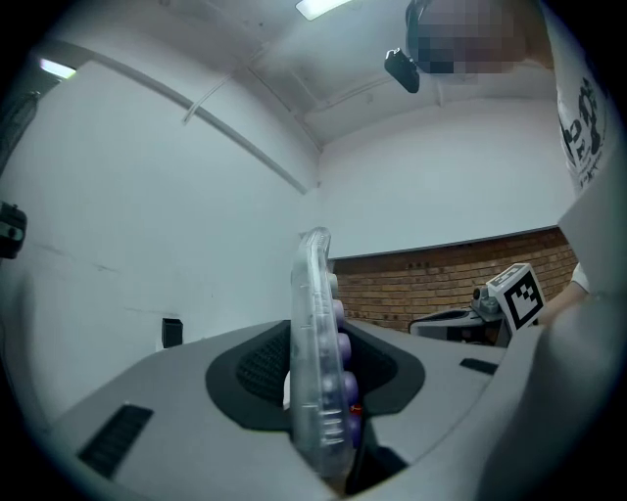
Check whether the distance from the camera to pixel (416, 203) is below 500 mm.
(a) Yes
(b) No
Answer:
(b)
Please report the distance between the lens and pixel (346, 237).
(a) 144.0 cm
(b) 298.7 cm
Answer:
(a)
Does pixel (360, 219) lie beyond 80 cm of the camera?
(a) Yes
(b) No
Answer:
(a)
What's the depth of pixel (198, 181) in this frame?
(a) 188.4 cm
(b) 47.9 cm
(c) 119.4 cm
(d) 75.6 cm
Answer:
(d)
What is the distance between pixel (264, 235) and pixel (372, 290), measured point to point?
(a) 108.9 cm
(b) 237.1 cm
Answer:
(a)
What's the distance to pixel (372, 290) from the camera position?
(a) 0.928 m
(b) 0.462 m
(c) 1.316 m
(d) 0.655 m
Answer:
(c)
